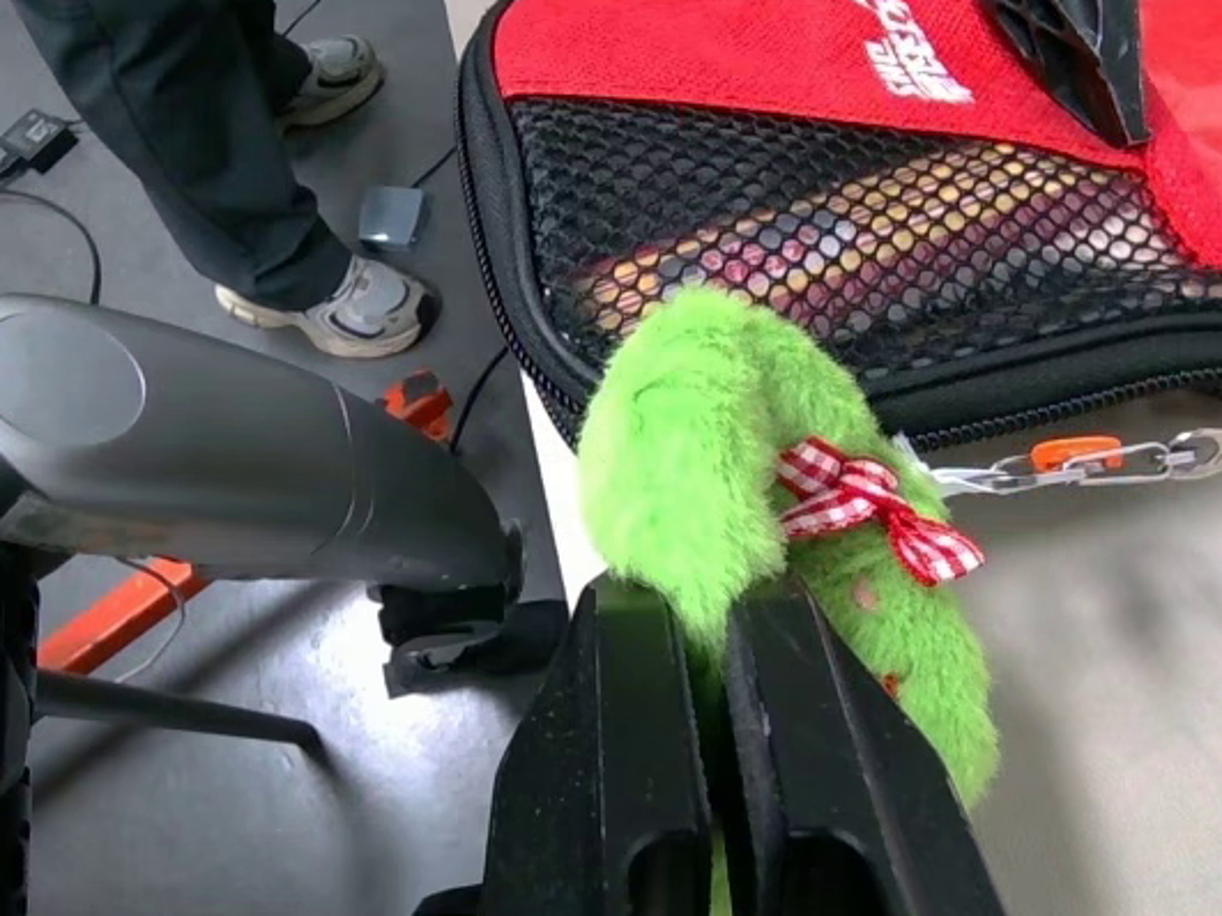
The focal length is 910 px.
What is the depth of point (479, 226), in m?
0.17
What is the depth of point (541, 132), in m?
0.17
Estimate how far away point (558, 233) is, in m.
0.16
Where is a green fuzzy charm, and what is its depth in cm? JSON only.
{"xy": [700, 406], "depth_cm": 8.9}
